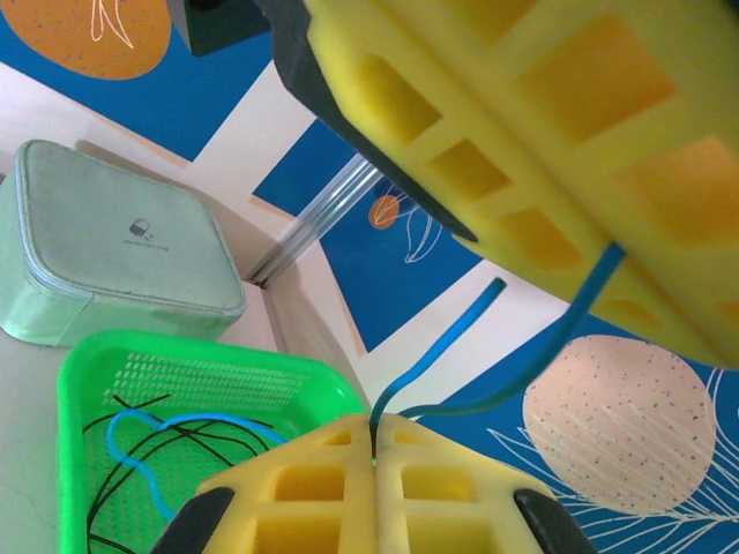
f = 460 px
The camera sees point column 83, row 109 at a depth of 0.559 m.
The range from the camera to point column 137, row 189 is 0.588 m.
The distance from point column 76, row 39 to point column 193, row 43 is 0.570 m.
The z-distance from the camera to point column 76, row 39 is 0.504 m.
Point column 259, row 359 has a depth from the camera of 0.536 m.
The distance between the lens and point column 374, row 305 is 0.691 m.
